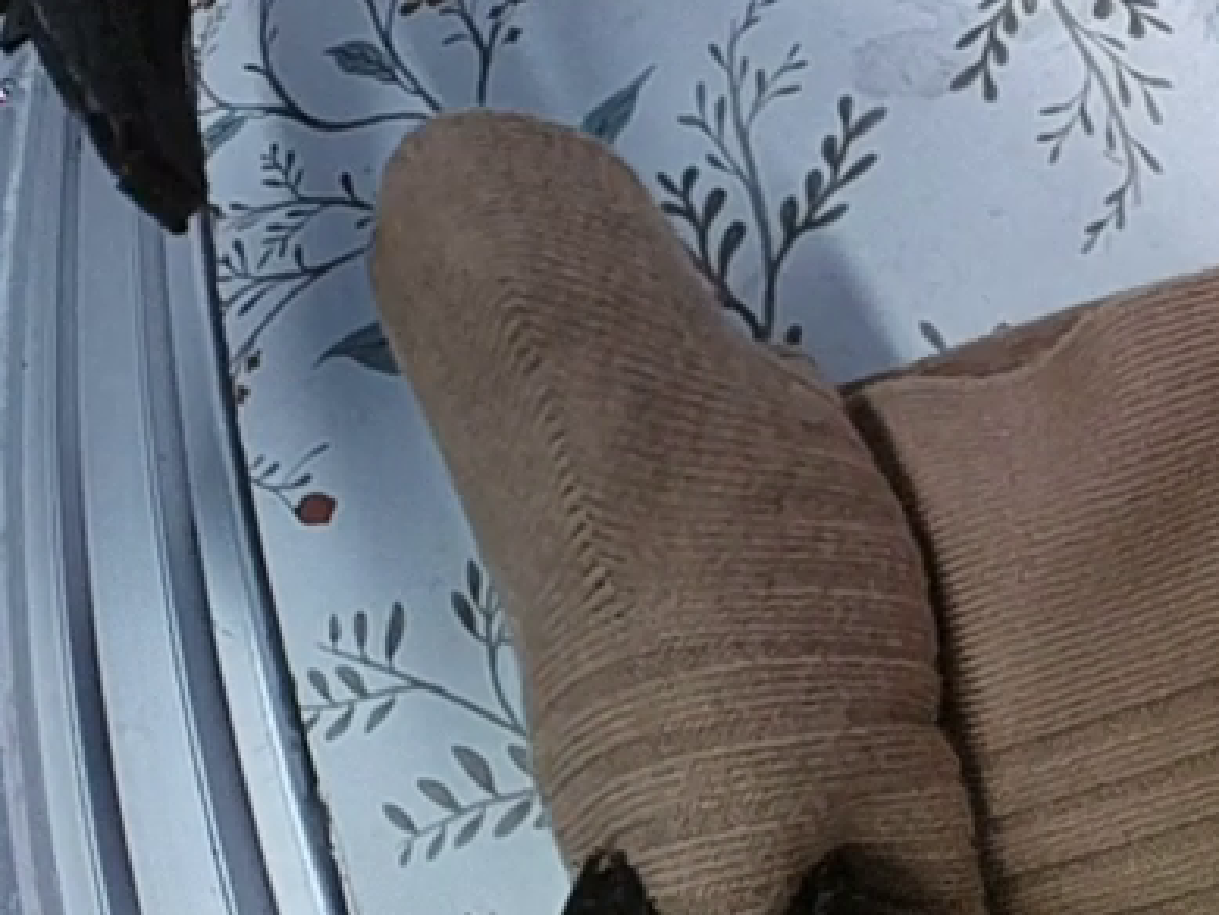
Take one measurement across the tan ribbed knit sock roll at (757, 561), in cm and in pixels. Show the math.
True size ≈ 3.7 cm
Opposite edges: (519, 642), (902, 513)
Size in pixels = √((902 − 519)² + (642 − 513)²) = 404 px
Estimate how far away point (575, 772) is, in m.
0.09
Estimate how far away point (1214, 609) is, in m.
0.09
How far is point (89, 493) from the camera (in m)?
0.19
